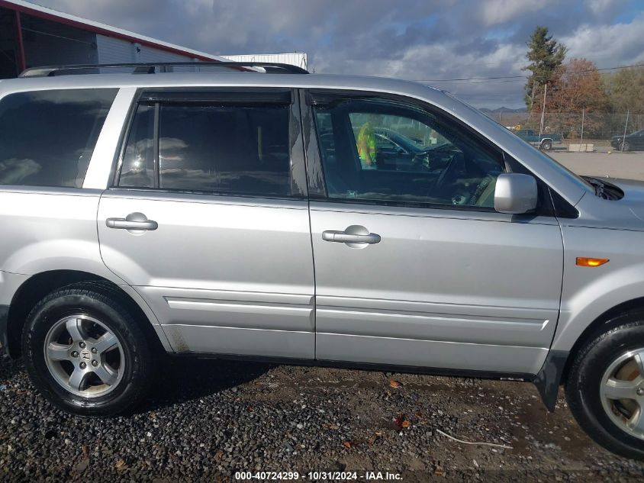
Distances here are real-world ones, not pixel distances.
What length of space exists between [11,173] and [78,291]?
2.69 ft

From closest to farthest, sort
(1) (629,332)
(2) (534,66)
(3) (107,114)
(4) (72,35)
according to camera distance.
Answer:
(1) (629,332)
(3) (107,114)
(4) (72,35)
(2) (534,66)

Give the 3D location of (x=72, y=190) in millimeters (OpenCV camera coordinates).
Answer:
(-1415, -290, 2944)

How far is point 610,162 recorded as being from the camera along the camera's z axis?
78.4ft

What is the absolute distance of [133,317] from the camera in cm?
300

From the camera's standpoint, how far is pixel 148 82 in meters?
3.03

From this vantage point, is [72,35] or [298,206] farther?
[72,35]

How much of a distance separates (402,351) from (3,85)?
2882 mm

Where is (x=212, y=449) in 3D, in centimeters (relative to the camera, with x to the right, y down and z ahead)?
(-60, 113, 283)

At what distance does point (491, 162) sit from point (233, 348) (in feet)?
5.83

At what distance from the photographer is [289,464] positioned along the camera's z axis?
8.91ft

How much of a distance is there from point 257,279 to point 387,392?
125 cm

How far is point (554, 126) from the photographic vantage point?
3524cm

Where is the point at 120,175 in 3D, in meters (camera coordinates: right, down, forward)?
(-1.14, -0.38, 2.95)

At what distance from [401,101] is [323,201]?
706 mm

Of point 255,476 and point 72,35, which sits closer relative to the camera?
point 255,476

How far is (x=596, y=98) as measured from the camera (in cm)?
4711

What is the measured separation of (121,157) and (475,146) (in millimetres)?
1972

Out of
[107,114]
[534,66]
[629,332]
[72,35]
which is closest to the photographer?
[629,332]

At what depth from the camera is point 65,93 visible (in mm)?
3120

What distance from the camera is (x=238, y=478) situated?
263 cm

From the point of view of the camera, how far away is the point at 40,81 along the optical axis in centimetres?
318

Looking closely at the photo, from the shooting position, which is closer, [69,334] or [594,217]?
[594,217]
